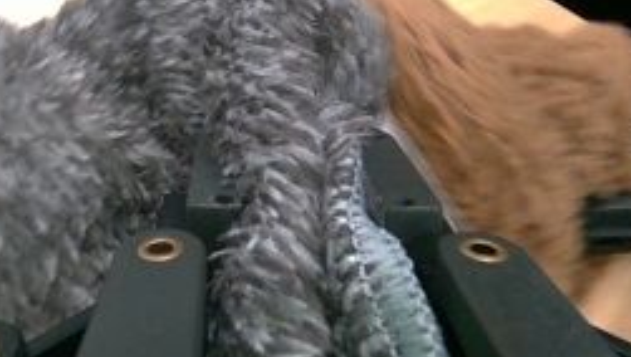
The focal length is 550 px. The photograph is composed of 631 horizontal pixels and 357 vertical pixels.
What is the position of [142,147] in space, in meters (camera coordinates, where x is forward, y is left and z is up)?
(0.115, 0.038, 0.007)

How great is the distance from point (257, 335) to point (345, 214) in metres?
0.02

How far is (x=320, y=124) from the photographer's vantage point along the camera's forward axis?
3.92 inches

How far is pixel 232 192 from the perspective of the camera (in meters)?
0.09

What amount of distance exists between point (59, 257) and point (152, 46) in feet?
0.16

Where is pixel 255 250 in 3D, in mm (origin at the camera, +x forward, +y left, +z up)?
(77, 9, -10)

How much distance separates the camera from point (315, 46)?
110 millimetres

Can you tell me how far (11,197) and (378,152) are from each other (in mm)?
70

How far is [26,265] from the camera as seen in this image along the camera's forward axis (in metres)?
0.10

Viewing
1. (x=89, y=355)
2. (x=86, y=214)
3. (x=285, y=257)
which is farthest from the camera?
(x=86, y=214)

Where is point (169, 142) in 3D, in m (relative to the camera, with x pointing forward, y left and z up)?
(0.116, 0.032, 0.008)

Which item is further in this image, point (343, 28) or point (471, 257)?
point (343, 28)

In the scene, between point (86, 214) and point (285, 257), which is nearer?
point (285, 257)

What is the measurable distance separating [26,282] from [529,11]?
0.42 m

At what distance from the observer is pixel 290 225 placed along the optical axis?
81 mm

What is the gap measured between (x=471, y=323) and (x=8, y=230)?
0.08 m

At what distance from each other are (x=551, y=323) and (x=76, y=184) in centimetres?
8.7

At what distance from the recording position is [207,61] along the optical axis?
0.11 metres

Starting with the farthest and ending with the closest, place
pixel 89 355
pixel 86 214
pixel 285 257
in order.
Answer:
pixel 86 214 > pixel 285 257 > pixel 89 355

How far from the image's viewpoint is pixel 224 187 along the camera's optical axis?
0.291ft

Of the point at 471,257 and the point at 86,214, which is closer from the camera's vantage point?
the point at 471,257

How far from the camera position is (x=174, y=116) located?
0.377 ft

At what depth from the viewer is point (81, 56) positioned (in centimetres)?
12.2
